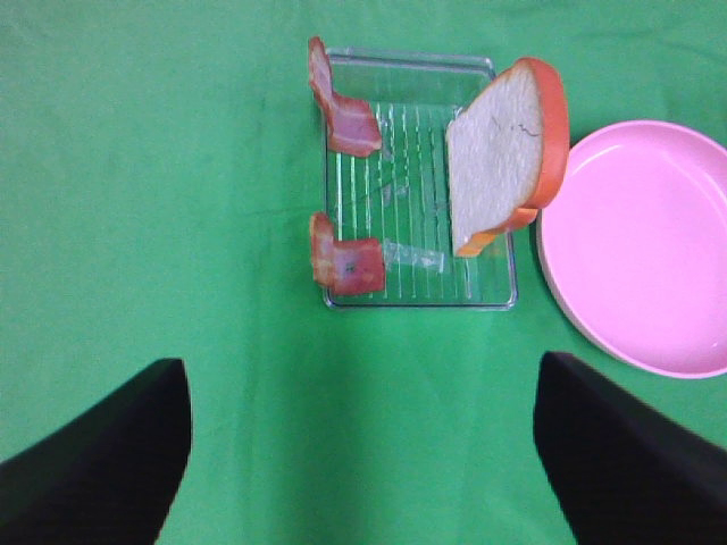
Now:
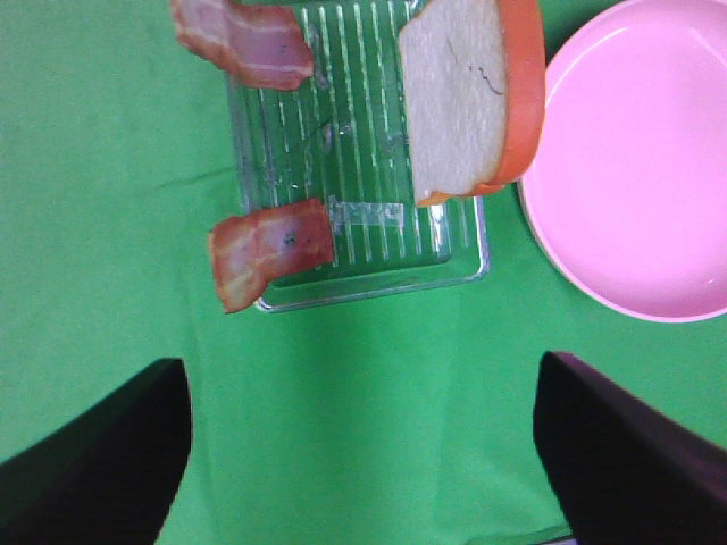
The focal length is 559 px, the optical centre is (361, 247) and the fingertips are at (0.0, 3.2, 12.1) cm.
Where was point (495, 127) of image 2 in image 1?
[533, 159]
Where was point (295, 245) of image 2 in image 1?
[354, 273]
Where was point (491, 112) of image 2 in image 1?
[529, 151]
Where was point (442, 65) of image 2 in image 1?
[486, 136]
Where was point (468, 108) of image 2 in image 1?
[509, 156]
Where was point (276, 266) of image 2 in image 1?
[337, 285]
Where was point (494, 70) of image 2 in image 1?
[532, 122]
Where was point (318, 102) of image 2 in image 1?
[382, 169]
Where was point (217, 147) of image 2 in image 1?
[299, 191]
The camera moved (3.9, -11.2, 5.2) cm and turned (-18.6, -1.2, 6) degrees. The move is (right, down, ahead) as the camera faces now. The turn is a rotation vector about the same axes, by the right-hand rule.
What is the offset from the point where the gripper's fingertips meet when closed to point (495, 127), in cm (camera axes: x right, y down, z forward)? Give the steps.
Match in image 1: (533, 159)
Lens distortion: small
Corrected for the turn = (533, 159) rotated by (18.6, 1.2, -6) degrees = (546, -67)
Parallax in y = -67 − 127 = -194 px
Pixels from centre = -67 − 247 = -314 px
Depth = (focal length × move down − pixels from centre × move ahead) ÷ parallax = (559 × (-11.2) − (-314) × 5.2) ÷ (-194) = (-6260.8 − (-1632.8)) ÷ (-194) = -4628 ÷ (-194) = 23.9 cm
Right of the camera = (x − centre x) × depth ÷ focal length = (495 − 361) × 23.9 ÷ 559 = 5.7 cm
Down from the camera = (y − centre y) × depth ÷ focal length = (127 − 247) × 23.9 ÷ 559 = -5.1 cm
Offset = (right, down, depth) − fingertips = (5.7, -5.1, 23.9) − (0.0, 3.2, 12.1) = (5.7, -8.3, 11.8) cm
Would the fingertips close on that exact spot? no
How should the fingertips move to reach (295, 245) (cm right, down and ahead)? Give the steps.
Match in image 1: (354, 273)
Lens distortion: small
Corrected for the turn = (354, 273) rotated by (18.6, 1.2, -6) degrees = (359, 88)
Parallax in y = 88 − 245 = -157 px
Pixels from centre = 88 − 247 = -159 px
Depth = (focal length × move down − pixels from centre × move ahead) ÷ parallax = (559 × (-11.2) − (-159) × 5.2) ÷ (-157) = (-6260.8 − (-826.8)) ÷ (-157) = -5434 ÷ (-157) = 34.6 cm
Right of the camera = (x − centre x) × depth ÷ focal length = (295 − 361) × 34.6 ÷ 559 = -4.1 cm
Down from the camera = (y − centre y) × depth ÷ focal length = (245 − 247) × 34.6 ÷ 559 = -0.1 cm
Offset = (right, down, depth) − fingertips = (-4.1, -0.1, 34.6) − (0.0, 3.2, 12.1) = (-4.1, -3.3, 22.5) cm
Would the fingertips close on that exact spot? no
